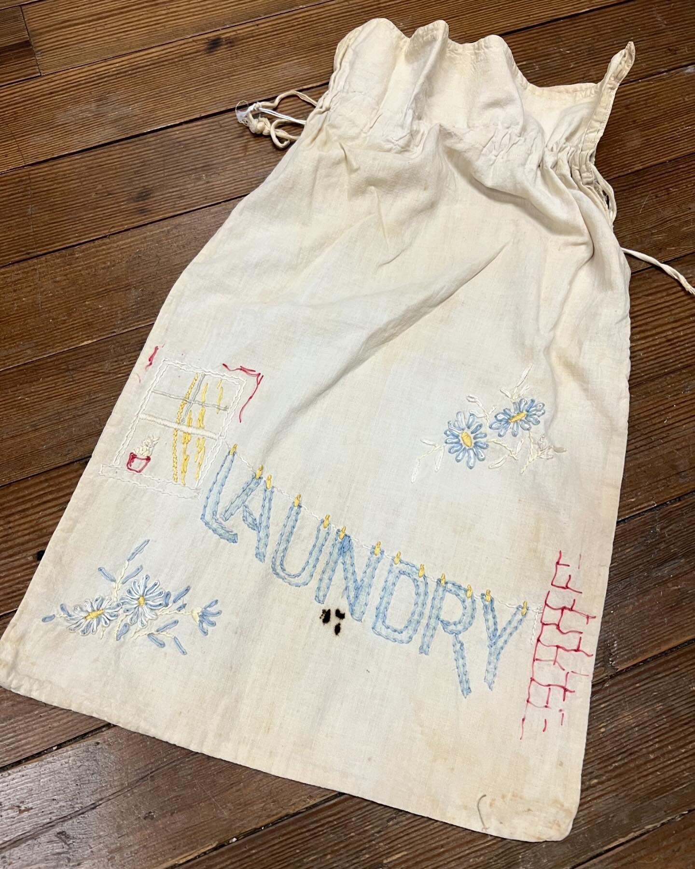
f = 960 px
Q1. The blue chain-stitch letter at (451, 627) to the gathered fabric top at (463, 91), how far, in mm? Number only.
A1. 477

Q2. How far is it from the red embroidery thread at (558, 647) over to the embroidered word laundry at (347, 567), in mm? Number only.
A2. 181

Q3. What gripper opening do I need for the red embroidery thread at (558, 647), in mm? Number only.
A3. 47

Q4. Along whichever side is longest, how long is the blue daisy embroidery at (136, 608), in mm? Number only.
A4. 139

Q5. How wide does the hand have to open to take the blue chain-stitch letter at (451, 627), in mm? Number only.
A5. 40

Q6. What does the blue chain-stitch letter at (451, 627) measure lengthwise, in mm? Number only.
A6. 93

